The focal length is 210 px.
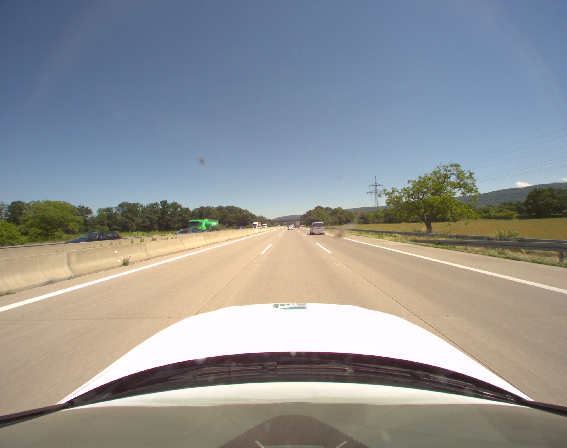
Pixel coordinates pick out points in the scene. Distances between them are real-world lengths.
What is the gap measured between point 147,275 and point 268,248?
8.22m

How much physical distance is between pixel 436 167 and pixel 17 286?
36814 millimetres

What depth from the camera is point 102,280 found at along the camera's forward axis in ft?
20.3

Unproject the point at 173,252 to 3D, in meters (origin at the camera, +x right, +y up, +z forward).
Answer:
(-6.57, -1.70, 12.19)

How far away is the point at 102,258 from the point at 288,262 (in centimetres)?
691

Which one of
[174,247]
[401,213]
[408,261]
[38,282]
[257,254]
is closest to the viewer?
[38,282]

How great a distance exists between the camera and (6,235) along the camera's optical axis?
75.0ft

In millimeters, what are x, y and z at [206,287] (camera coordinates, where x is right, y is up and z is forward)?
(-2016, -1588, 5263)

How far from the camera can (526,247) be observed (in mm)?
8584

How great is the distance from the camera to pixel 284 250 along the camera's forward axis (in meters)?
13.0

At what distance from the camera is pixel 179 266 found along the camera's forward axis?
819 cm

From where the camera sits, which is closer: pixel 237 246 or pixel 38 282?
pixel 38 282

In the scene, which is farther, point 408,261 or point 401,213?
point 401,213

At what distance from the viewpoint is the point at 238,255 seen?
10938 mm

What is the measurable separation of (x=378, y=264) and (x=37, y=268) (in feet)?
34.4

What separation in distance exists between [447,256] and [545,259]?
3255 millimetres

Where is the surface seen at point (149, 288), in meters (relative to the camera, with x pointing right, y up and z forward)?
(-3.51, -1.65, 5.39)

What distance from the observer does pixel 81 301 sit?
4473 mm

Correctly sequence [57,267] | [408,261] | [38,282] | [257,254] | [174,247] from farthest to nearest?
[174,247] → [257,254] → [408,261] → [57,267] → [38,282]

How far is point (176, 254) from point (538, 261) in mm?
16055

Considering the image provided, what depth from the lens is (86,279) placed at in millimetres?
6393

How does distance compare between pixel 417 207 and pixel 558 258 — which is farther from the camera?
pixel 417 207

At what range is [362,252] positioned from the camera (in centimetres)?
1140
